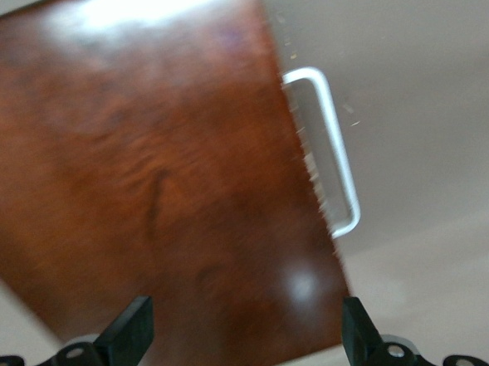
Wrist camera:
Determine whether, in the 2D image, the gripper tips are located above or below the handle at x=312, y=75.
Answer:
Below.
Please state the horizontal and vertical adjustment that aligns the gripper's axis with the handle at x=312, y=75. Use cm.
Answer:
6.7 cm to the right; 17.8 cm up.
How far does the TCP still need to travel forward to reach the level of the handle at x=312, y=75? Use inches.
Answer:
10.4 in.
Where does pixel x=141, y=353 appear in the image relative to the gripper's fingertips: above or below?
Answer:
Below.
